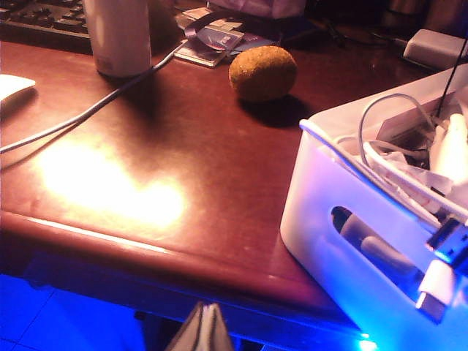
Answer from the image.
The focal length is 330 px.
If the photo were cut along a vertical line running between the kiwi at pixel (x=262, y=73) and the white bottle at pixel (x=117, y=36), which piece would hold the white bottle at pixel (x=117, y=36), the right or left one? left
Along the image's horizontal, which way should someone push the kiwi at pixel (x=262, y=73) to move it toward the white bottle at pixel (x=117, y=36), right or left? left
